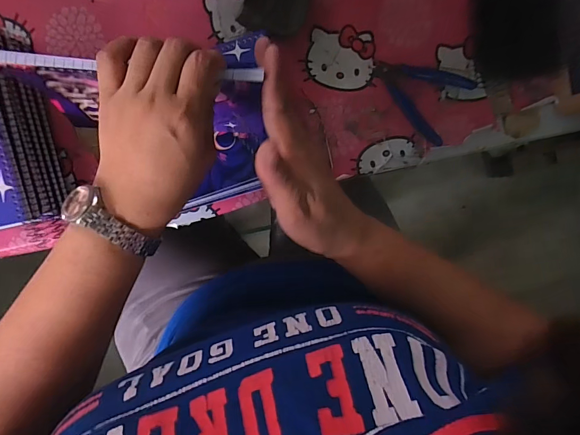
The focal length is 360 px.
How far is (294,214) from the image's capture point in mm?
257

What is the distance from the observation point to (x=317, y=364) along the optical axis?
211mm

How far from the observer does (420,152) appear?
1.436 feet

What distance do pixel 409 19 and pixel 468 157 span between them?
81.4 cm

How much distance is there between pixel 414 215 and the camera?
4.055 feet

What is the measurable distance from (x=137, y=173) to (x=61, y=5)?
0.30 meters

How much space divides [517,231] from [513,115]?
769 mm

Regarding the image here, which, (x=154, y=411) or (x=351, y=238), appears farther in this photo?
(x=351, y=238)

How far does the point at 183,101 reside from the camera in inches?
8.64

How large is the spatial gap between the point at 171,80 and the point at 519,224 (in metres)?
1.12

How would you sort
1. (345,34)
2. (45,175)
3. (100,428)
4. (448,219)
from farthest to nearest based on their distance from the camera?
(448,219), (345,34), (45,175), (100,428)

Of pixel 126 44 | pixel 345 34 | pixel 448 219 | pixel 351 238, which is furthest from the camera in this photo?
pixel 448 219

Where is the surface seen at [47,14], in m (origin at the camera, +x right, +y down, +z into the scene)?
(-0.269, -0.225, 0.389)

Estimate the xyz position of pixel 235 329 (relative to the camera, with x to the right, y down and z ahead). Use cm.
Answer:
(-4.1, 8.4, 26.7)

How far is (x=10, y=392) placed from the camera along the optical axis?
0.23m

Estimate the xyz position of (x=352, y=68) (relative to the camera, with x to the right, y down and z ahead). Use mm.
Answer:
(73, -175, 426)

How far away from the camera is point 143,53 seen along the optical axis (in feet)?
0.74

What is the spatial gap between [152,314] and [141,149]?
289 mm

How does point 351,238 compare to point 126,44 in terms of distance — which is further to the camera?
point 351,238

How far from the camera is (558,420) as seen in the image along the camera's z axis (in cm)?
15.6

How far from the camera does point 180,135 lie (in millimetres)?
222

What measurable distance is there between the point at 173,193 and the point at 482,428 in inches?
8.28

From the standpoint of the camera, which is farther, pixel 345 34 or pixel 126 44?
pixel 345 34
